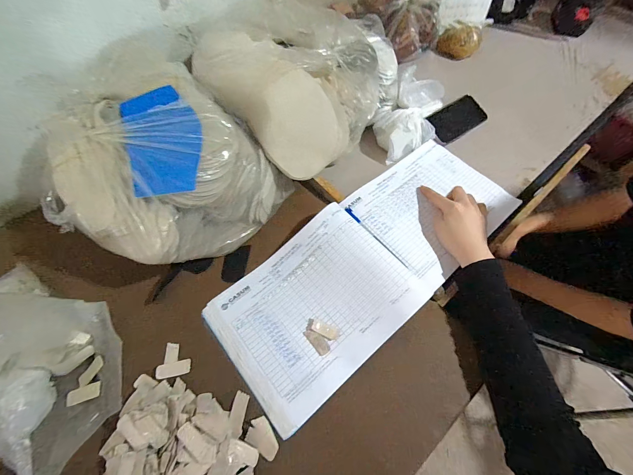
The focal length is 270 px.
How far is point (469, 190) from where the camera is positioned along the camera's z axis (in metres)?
0.500

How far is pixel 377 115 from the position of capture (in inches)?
20.92

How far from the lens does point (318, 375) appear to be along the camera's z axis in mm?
371

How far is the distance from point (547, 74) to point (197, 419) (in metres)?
1.045

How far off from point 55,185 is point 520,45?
1.071 meters

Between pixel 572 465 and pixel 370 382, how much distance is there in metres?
0.213

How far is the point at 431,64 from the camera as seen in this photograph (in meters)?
0.711

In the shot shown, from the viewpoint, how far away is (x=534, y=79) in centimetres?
69.1

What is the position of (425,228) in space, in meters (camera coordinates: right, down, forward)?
(0.185, -0.016, 0.462)

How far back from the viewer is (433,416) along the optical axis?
1.176ft

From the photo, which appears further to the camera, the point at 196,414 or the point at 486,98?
the point at 486,98

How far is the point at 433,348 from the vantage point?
15.55 inches

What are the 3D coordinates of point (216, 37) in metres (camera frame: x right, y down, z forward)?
(-0.136, -0.273, 0.373)

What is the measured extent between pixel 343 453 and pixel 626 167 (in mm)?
1466

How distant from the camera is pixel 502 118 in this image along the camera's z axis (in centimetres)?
63.4

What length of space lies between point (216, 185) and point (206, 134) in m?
0.062

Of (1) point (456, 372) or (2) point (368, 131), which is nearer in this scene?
(1) point (456, 372)

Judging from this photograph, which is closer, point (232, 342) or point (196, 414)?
point (196, 414)

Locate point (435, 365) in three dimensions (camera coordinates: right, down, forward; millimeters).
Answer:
(169, 181, 386)

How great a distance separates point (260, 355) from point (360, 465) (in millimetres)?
184

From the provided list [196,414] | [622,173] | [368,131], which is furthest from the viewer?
[622,173]

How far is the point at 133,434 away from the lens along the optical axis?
0.318 m

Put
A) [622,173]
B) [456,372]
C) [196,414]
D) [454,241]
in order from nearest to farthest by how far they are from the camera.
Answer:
1. [196,414]
2. [456,372]
3. [454,241]
4. [622,173]
